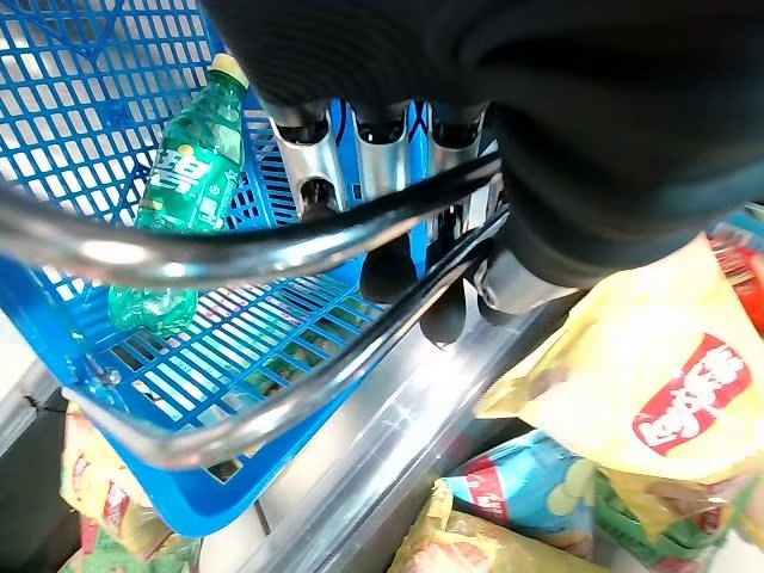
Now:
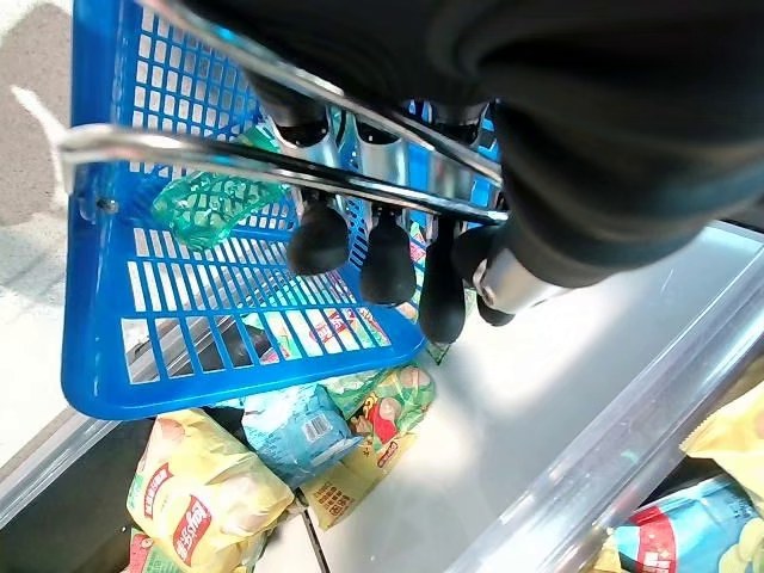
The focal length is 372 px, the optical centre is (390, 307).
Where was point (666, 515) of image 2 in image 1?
[494, 462]
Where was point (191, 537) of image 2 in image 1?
[117, 515]
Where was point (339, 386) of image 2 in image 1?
hidden
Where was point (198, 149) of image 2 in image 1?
moved
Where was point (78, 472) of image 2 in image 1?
[7, 467]
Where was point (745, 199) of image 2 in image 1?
on the gripper
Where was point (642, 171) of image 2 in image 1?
on the gripper
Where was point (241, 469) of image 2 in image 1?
hidden
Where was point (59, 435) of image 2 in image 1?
out of view
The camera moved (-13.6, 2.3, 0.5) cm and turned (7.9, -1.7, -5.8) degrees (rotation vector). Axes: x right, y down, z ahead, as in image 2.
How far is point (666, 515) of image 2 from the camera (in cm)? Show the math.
Same point in image 1: (494, 462)
Lens distortion: small
Without the rotation = (494, 462) rotated by (-7.9, 1.7, 5.8) degrees = (494, 539)
Parallax in x = 494 - 666 = -172 px
Pixels from centre = 494 - 390 = 104 px
Depth = (focal length · move right - pixels from centre · move ahead) / parallax = (372 · (-13.6) - 104 · 0.5) / (-172) = (-5059.2 - 52) / (-172) = -5111.2 / (-172) = 29.7 cm
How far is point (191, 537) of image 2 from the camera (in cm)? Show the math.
Same point in image 1: (117, 515)
Lens distortion: small
Without the rotation = (117, 515) rotated by (-7.9, 1.7, 5.8) degrees = (88, 551)
Parallax in x = 88 - 191 = -103 px
Pixels from centre = 88 - 390 = -302 px
Depth = (focal length · move right - pixels from centre · move ahead) / parallax = (372 · (-13.6) - (-302) · 0.5) / (-103) = (-5059.2 - (-151)) / (-103) = -4908.2 / (-103) = 47.7 cm
